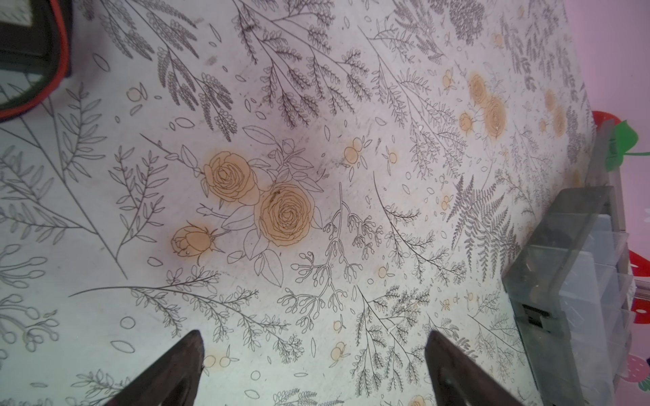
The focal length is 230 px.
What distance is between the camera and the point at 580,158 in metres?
0.37

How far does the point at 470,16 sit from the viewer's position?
228 millimetres

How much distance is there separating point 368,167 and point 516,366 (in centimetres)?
34.8

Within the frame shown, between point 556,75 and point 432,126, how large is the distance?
275 mm

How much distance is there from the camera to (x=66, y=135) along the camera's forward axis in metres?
0.10

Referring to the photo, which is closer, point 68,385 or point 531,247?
point 68,385

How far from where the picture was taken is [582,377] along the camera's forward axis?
28.1 cm

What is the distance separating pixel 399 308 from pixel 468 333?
0.12 metres

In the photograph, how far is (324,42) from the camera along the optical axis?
0.520 ft

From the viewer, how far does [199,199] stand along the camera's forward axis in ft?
0.42

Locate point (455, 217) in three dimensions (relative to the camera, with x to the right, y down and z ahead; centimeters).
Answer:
(14.2, 0.4, 23.3)

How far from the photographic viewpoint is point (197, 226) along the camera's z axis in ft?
0.42

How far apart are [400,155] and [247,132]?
0.418ft

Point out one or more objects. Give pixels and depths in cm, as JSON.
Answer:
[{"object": "box", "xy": [563, 281], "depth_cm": 23.7}]

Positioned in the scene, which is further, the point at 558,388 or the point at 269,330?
the point at 558,388

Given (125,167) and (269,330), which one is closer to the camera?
(125,167)

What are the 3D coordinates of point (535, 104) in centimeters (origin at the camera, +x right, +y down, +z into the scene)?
(28.5, -13.2, 29.6)

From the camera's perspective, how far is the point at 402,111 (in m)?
0.19
